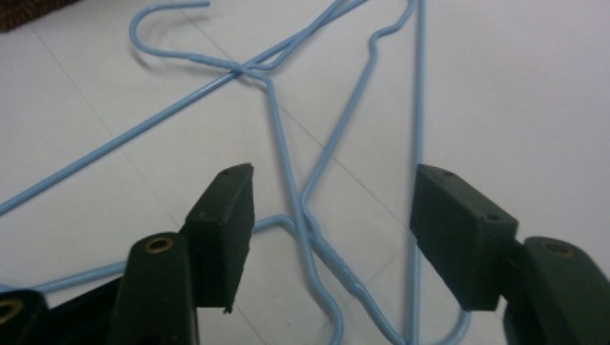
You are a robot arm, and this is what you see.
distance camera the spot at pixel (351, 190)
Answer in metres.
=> 0.179 metres or so.
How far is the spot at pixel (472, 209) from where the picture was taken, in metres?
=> Depth: 0.073 metres.
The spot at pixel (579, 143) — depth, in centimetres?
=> 20.0 centimetres.
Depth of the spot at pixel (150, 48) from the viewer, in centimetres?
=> Somewhere near 20.8 centimetres.
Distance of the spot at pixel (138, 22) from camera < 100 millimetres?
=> No
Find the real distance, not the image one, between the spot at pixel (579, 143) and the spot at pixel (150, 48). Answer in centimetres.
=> ~28.7 centimetres
